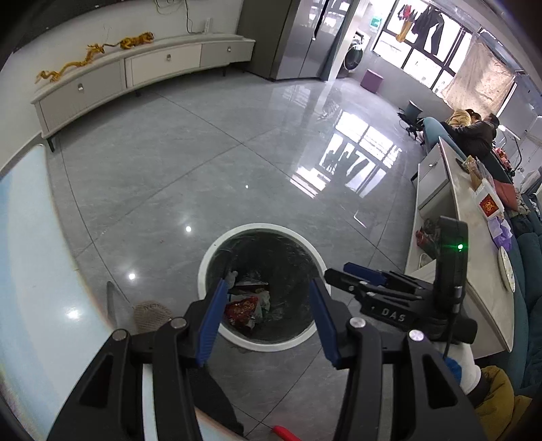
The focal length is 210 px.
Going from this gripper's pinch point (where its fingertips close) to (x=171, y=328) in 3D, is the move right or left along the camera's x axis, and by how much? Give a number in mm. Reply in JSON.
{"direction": "left", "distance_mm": 38}

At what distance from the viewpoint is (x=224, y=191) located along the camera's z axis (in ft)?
2.577

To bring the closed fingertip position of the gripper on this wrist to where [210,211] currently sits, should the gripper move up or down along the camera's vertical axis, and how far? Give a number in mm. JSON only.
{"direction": "up", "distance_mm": 96}

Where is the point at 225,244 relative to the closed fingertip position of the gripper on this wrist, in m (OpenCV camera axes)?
(-0.081, -0.006, 0.256)

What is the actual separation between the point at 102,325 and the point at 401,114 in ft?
11.665

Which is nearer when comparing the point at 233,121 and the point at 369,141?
the point at 233,121

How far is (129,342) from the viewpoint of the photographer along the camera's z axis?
62 mm

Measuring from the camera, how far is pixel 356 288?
0.187 m

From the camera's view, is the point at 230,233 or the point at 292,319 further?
the point at 292,319

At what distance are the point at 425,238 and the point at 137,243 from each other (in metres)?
1.111

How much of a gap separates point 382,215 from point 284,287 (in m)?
0.750

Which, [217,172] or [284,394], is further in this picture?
[217,172]

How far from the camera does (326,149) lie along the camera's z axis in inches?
44.46

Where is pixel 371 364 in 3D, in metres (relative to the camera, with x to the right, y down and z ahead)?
(0.034, 0.045, 0.052)

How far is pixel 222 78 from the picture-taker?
1.420 meters

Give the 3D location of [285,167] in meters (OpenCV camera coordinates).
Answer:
(0.083, -0.287, 0.948)

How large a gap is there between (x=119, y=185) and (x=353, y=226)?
1.017 m

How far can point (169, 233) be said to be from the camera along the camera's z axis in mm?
642

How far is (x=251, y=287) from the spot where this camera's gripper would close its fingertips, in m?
0.418

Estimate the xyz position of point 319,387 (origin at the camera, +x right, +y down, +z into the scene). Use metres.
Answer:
(0.159, 0.487, 0.487)

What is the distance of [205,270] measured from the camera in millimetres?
349

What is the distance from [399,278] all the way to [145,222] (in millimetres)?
735

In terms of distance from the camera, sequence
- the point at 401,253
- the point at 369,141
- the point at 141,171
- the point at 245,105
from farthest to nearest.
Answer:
the point at 369,141, the point at 245,105, the point at 401,253, the point at 141,171

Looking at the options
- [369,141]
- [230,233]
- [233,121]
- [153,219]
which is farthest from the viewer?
[369,141]

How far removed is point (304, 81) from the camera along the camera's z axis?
184.1 centimetres

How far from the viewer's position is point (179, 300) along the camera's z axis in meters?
0.544

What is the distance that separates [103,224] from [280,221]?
0.675 m
